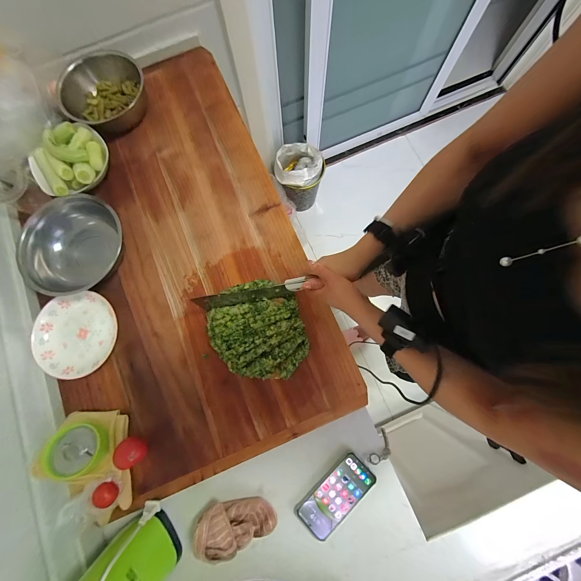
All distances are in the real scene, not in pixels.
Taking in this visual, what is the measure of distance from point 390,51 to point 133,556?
1715 millimetres

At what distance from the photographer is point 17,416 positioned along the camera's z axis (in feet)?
1.560

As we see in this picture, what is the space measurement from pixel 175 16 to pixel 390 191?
1.193m

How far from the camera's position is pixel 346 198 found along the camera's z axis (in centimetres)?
148.3

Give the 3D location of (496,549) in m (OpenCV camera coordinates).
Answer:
(0.386, 0.485, 0.482)

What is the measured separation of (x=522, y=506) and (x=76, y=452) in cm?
85.0

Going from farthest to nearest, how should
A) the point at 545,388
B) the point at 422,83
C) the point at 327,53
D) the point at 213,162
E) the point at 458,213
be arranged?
the point at 422,83, the point at 327,53, the point at 213,162, the point at 458,213, the point at 545,388

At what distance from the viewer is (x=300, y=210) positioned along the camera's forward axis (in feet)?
4.769

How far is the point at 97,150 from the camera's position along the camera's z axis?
1.941 feet

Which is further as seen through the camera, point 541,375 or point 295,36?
point 295,36

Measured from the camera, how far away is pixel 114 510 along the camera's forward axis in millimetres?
486

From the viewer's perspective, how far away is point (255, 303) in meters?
0.537

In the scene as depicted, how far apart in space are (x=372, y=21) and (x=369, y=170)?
25.00 inches

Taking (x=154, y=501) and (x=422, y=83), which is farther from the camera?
(x=422, y=83)

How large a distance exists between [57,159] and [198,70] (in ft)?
1.379

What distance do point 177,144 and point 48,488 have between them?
0.792m

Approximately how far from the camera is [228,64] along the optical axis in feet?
2.575

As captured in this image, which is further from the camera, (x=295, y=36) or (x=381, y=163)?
(x=381, y=163)

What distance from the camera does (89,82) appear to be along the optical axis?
634 millimetres

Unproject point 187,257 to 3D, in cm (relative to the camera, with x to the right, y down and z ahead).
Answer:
(-23.7, -7.6, 59.2)

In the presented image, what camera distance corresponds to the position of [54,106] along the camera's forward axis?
1.950 ft

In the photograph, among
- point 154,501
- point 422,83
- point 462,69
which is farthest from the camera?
point 462,69

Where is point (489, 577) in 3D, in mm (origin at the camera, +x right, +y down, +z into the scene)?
(365, 526, 471)
